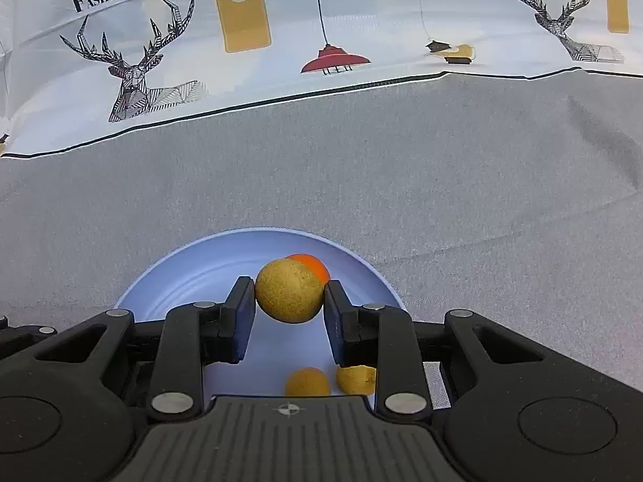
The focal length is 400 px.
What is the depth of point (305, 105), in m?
0.406
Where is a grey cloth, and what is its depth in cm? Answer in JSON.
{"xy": [553, 207], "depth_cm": 28.4}
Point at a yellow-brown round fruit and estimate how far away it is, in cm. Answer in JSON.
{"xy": [289, 293], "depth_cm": 13.5}
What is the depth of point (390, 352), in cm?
7.6
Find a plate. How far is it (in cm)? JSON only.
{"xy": [204, 269], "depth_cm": 27.7}
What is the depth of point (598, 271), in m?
0.238
